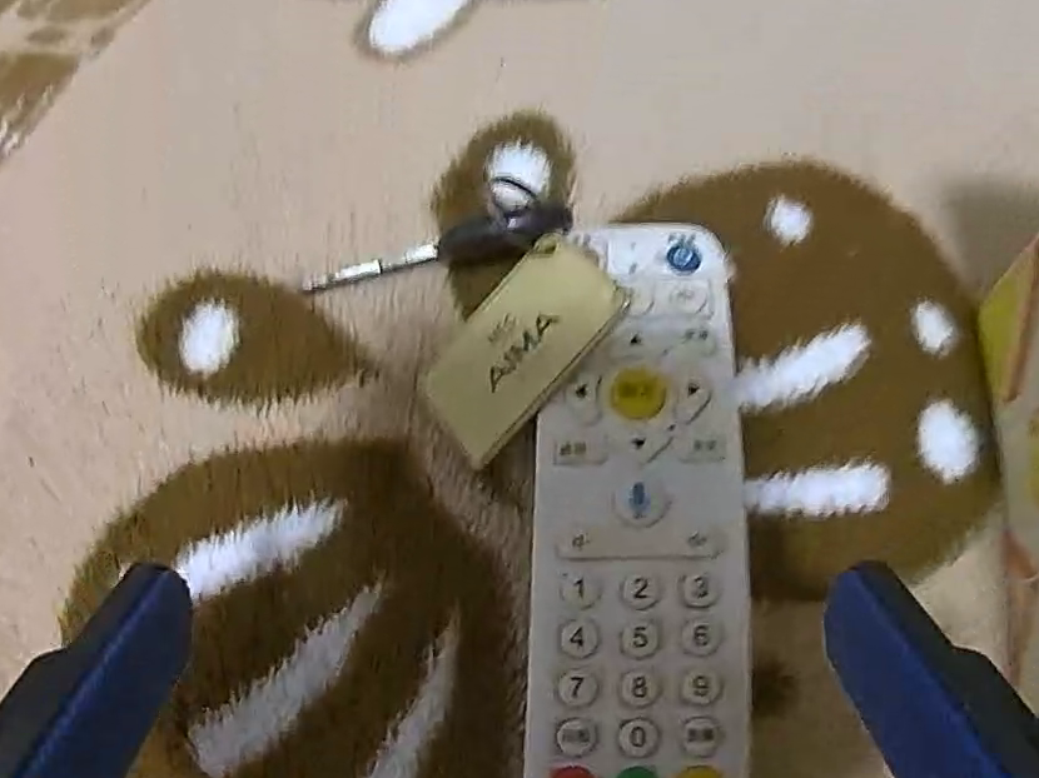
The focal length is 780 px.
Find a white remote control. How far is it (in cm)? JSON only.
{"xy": [635, 572], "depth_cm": 14.4}
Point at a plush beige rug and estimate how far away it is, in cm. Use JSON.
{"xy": [772, 31], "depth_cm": 22.7}
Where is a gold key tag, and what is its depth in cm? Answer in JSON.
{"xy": [528, 363], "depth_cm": 16.7}
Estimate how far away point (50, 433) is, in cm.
17.8
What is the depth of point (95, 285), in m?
0.199
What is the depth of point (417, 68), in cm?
22.7
